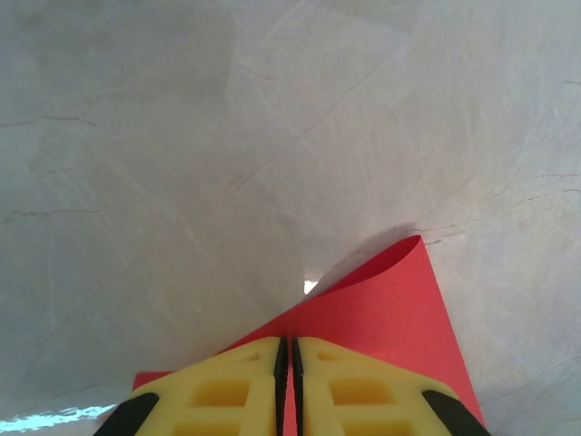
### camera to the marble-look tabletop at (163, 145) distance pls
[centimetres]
6.4cm or so.

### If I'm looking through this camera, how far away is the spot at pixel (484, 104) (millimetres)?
The spot at pixel (484, 104) sits about 84mm away.

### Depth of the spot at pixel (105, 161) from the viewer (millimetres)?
The spot at pixel (105, 161) sits about 62mm away.

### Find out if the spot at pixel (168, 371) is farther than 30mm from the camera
Yep.

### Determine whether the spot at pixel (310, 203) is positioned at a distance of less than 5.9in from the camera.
Yep.

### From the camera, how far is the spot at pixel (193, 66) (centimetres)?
Roughly 6.1cm from the viewpoint.

